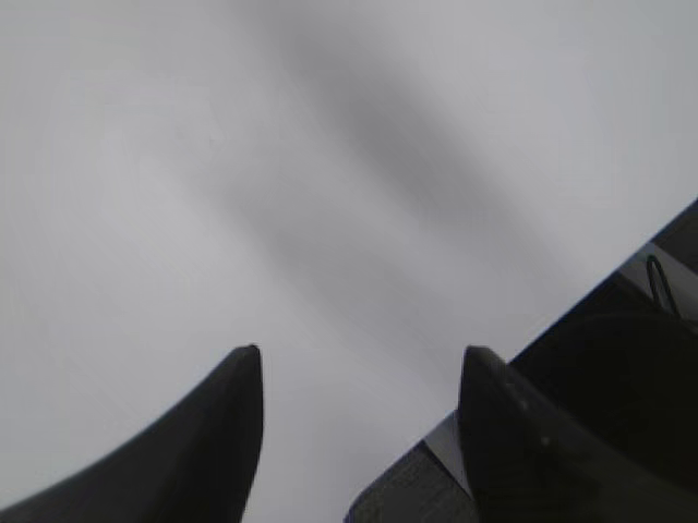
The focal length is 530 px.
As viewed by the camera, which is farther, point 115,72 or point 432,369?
point 432,369

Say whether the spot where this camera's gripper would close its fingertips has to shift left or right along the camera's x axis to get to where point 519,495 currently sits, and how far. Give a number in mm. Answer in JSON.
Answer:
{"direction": "right", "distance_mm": 24}

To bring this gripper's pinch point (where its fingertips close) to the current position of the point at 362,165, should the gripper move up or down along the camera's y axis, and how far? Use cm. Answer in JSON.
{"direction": "up", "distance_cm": 7.4}

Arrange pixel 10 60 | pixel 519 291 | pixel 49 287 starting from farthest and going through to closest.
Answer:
pixel 519 291 → pixel 49 287 → pixel 10 60

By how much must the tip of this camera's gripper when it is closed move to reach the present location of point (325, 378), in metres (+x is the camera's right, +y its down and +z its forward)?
(-0.015, 0.037, 0.168)

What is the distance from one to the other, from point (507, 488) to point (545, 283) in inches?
8.52

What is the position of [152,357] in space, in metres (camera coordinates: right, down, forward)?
(-0.100, 0.058, 0.274)

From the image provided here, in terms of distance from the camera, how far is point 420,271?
28.1cm

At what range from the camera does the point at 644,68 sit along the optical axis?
27.3 centimetres

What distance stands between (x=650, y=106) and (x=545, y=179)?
0.211 feet

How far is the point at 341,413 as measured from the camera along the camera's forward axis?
0.960ft

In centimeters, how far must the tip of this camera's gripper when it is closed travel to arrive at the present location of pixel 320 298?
15.9

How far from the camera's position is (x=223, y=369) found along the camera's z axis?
0.10 metres

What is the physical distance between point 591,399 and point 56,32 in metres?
0.51

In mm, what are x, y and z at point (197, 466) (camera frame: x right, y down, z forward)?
(-22, 32, 77)

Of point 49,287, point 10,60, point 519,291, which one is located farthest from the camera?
point 519,291

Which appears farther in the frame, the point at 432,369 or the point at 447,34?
the point at 432,369

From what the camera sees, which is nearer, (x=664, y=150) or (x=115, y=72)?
(x=115, y=72)

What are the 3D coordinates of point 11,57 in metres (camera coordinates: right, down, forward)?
(-0.150, -0.082, 0.239)

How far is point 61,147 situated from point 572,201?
252 mm

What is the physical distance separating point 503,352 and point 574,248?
6.8 cm

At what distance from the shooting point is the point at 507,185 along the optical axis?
10.90 inches

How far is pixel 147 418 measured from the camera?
281 mm

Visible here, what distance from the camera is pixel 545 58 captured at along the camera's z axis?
0.873 feet

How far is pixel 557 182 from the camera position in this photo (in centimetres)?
28.0

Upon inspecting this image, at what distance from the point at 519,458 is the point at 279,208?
0.652ft

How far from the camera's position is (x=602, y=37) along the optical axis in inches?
10.51
